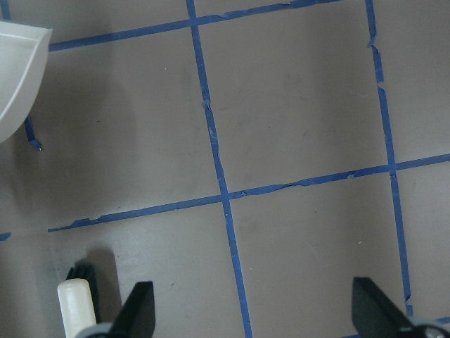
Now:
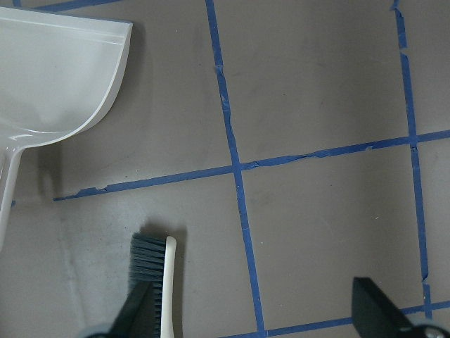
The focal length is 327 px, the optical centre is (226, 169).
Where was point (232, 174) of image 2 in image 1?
[221, 203]
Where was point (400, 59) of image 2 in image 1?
[378, 92]
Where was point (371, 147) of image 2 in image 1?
[353, 175]
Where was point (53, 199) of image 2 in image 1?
[48, 230]
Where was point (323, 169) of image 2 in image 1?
[308, 197]
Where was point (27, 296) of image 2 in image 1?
[22, 324]
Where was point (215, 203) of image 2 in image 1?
[205, 231]
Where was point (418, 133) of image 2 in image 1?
[396, 161]
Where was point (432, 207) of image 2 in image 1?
[412, 231]
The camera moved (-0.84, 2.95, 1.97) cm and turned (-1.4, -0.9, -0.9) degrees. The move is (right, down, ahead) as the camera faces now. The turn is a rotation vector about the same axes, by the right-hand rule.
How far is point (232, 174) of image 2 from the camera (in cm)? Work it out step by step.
Match in image 1: (221, 203)
Lens distortion: small
Corrected for the turn = (221, 203) rotated by (1.4, 0.9, 0.9) degrees = (226, 195)
Shift in y = 195 - 174 = 21 px
Pixels from centre = 195 - 169 = 26 px
Depth = (focal length × move down - pixels from centre × move ahead) / shift = (327 × 2.95 - 26 × 1.97) / 21 = (964.65 - 51.22) / 21 = 913.43 / 21 = 43.5 cm
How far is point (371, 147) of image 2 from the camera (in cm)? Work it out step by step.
Match in image 1: (353, 175)
Lens distortion: small
Corrected for the turn = (353, 175) rotated by (1.4, 0.9, 0.9) degrees = (359, 169)
Shift in y = 169 - 147 = 22 px
Pixels from centre = 169 - 169 = 0 px
Depth = (focal length × move down - pixels from centre × move ahead) / shift = (327 × 2.95 - 0 × 1.97) / 22 = (964.65 - 0) / 22 = 964.65 / 22 = 43.8 cm
